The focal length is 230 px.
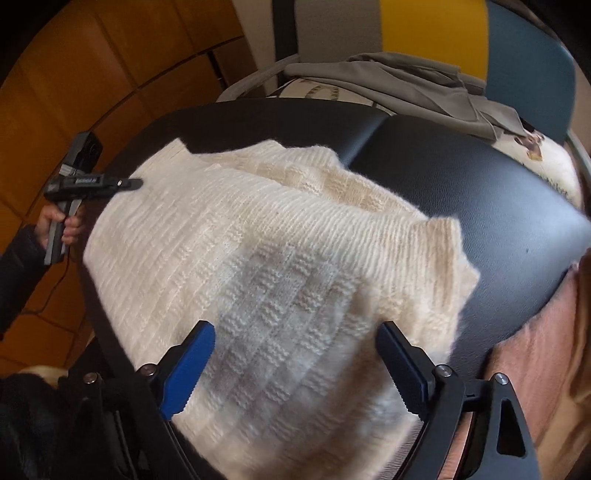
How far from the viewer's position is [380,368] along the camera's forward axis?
0.104 metres

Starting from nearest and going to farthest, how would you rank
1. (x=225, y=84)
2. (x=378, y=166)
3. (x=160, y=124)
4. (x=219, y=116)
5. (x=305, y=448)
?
(x=305, y=448) < (x=378, y=166) < (x=219, y=116) < (x=160, y=124) < (x=225, y=84)

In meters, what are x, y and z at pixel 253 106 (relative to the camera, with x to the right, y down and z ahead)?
(-0.083, -0.304, 0.375)

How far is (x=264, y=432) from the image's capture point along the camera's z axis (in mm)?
102

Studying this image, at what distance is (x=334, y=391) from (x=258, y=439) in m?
0.055

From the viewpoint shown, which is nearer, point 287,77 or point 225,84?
point 287,77

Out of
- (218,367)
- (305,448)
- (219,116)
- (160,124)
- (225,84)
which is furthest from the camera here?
(225,84)

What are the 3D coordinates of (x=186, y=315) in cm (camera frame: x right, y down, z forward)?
(-8.0, 4.2, 15.0)

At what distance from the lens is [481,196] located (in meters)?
0.169

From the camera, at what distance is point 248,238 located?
167mm

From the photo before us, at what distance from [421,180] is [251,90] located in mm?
743

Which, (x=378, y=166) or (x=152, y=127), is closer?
(x=378, y=166)

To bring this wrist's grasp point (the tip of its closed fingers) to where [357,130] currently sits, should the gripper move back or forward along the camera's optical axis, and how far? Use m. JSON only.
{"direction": "forward", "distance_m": 0.127}

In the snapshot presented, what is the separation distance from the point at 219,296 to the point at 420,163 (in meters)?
0.238

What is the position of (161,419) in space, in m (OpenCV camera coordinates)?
(-0.036, 0.044, 0.042)

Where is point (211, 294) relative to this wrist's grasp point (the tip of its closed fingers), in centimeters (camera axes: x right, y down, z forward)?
(-6.0, -1.1, 2.4)

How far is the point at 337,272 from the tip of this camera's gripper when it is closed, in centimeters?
3.8

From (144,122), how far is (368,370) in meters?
1.190

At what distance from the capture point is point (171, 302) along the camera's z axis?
0.158 meters

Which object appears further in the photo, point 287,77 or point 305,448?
point 287,77

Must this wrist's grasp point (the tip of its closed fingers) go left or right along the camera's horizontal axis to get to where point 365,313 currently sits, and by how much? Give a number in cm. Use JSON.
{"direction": "right", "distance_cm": 3.9}

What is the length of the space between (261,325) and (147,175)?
0.967 feet

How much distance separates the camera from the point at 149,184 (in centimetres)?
25.2

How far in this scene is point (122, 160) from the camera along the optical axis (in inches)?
18.29

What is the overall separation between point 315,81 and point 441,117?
414 mm

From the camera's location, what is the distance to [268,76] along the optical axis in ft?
2.070

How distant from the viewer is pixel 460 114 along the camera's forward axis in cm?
35.8
